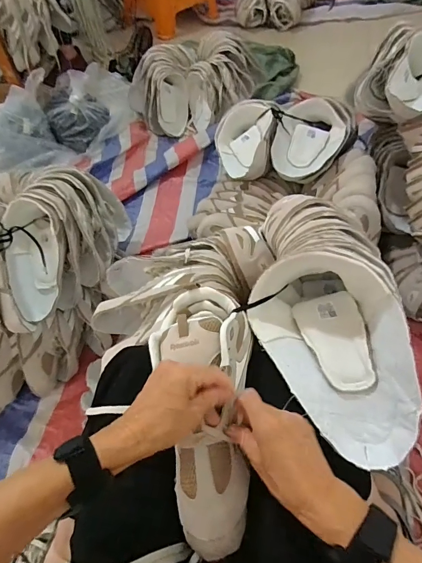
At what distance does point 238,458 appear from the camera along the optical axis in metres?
0.381

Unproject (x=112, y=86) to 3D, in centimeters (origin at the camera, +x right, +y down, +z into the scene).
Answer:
(-39.5, -78.0, 144.7)

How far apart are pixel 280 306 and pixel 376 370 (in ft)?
0.461

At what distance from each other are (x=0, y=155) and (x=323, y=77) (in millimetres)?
1208

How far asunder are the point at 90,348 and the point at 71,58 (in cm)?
121.0

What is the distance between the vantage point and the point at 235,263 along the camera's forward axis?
24.74 inches

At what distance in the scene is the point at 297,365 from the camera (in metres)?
0.439

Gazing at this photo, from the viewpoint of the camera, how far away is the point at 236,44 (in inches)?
49.72

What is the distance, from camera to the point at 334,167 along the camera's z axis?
889mm

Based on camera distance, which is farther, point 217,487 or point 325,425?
point 325,425

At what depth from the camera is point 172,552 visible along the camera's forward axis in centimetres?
37.7

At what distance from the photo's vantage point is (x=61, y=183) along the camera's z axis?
0.755 m

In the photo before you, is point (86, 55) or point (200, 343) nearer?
point (200, 343)

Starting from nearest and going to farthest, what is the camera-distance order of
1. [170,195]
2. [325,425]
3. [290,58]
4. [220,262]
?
[325,425]
[220,262]
[170,195]
[290,58]

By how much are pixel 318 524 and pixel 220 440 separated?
11.6cm

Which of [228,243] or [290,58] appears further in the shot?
[290,58]

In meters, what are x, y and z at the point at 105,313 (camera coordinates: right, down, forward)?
(-0.181, 0.055, 0.623)

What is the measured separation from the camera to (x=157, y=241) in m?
1.011

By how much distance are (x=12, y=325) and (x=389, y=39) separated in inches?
38.22

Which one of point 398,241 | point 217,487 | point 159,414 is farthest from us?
point 398,241

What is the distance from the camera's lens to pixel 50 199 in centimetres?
70.6

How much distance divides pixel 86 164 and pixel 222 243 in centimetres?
75.9

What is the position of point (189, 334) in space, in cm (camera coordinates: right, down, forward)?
(-2.3, 5.9, 40.2)
